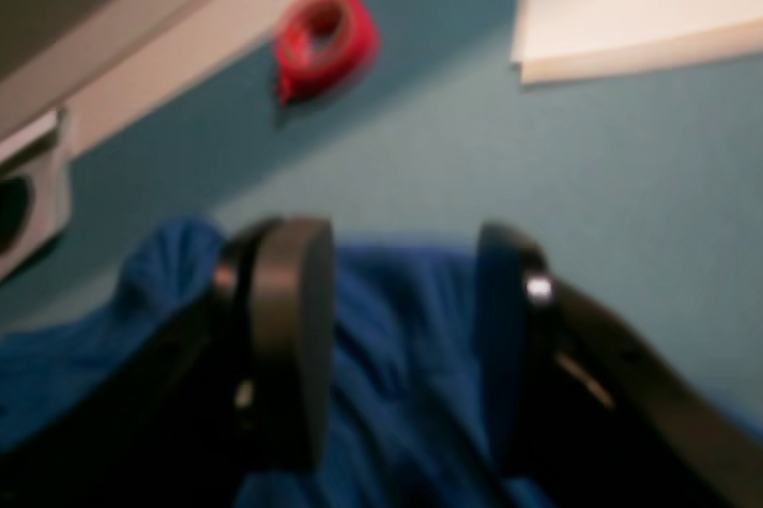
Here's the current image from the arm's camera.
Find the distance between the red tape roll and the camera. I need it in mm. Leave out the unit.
267

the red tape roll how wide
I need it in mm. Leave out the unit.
45

